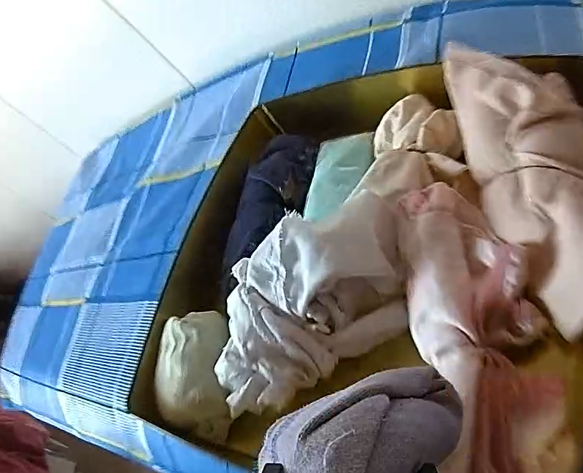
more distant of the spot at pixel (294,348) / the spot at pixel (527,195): The spot at pixel (294,348).
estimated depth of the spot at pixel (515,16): 0.34 m.
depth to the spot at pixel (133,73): 0.64 m.
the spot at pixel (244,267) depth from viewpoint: 0.24 m.
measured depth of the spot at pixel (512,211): 0.19 m.
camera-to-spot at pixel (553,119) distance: 0.19 m.
